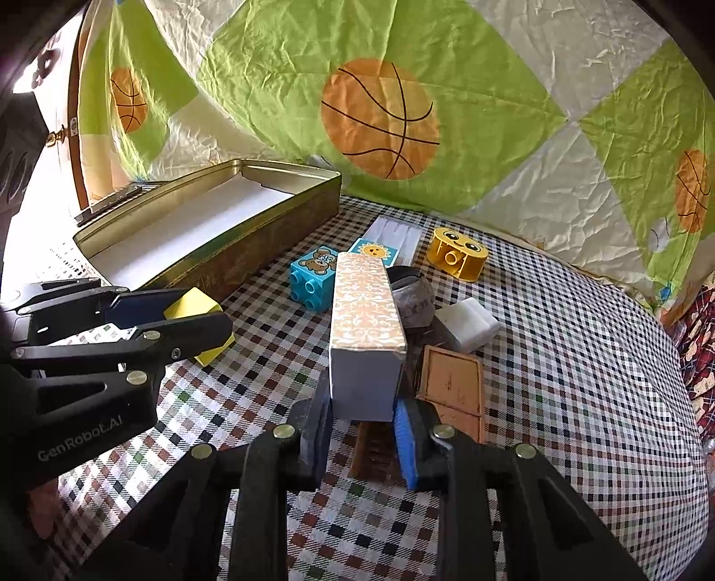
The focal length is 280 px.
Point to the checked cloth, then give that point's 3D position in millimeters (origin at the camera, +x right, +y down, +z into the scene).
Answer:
(581,357), at (215, 49, 201)

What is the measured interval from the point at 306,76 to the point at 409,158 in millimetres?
174

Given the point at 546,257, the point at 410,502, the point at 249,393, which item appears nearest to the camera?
the point at 410,502

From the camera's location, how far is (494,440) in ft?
0.46

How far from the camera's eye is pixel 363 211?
0.35 metres

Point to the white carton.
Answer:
(364, 333)

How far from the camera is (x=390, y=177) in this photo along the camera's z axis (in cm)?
32.2

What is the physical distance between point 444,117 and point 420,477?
34.0cm

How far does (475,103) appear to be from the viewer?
0.768 ft

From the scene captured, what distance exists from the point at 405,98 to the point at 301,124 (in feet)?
0.45

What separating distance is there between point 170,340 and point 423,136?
1.061ft

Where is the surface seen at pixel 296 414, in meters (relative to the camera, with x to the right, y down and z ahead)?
(-0.023, 0.037, 0.089)

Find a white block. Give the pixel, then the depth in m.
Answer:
(467, 322), 0.185 m

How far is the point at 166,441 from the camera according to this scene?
10.9cm

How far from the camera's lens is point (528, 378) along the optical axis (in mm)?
178

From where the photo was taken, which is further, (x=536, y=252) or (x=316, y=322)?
(x=536, y=252)

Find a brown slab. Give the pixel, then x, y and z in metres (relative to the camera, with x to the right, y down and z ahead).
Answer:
[454,395], at (0.053, 0.049, 0.143)

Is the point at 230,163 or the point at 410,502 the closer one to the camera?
the point at 410,502

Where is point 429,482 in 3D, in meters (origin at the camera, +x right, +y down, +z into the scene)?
(0.019, 0.048, 0.063)

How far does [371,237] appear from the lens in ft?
0.85

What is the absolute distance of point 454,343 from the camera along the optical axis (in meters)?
0.17
